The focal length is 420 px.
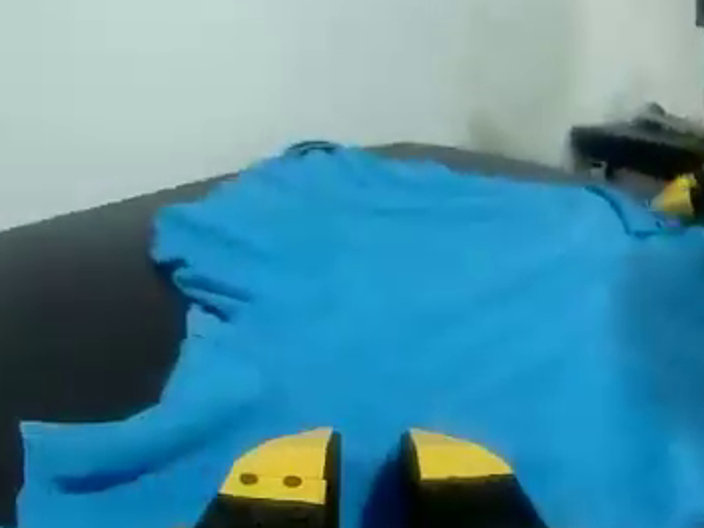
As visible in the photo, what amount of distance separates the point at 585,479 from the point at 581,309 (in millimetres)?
112

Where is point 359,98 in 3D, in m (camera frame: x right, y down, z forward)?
(0.013, -0.306, 0.742)

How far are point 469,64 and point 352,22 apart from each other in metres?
0.322

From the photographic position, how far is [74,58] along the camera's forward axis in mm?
455

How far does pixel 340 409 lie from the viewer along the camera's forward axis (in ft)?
0.521

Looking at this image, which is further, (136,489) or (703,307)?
(703,307)

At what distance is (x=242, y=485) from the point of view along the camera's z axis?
0.270 ft

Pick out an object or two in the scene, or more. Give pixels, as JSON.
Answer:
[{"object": "cloth", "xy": [461, 323]}]

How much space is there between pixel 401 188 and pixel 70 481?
15.52 inches

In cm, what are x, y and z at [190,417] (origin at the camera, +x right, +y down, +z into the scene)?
(-6.7, 6.3, 15.7)

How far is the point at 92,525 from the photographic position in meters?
0.103

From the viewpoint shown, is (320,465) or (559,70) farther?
(559,70)

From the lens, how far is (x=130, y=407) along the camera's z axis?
0.176 metres

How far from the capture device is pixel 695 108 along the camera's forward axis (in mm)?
1626

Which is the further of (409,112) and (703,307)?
(409,112)

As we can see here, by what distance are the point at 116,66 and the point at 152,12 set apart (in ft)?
0.315

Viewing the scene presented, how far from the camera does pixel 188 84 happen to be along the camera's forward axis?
1.867 feet

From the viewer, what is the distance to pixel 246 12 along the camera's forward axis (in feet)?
1.869
